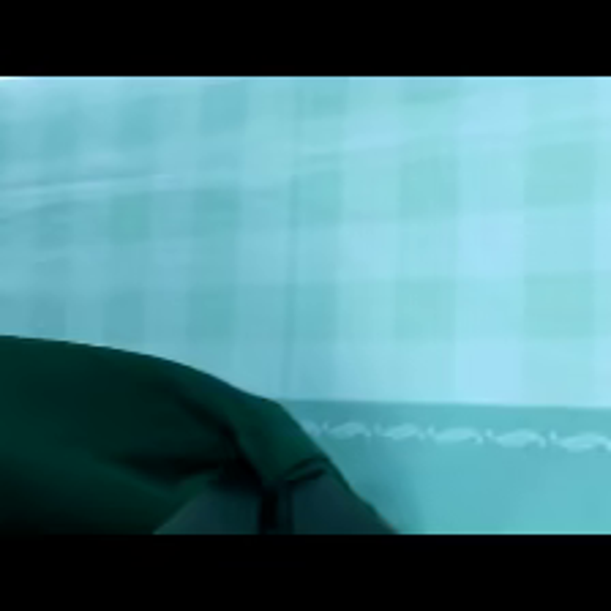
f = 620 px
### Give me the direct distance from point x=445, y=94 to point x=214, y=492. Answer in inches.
13.7

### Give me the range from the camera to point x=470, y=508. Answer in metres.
0.382

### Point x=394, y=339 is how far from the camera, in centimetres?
41.2

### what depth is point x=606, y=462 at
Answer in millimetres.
355

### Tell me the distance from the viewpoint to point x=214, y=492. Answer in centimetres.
15.3

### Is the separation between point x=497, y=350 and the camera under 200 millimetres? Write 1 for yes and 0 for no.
0

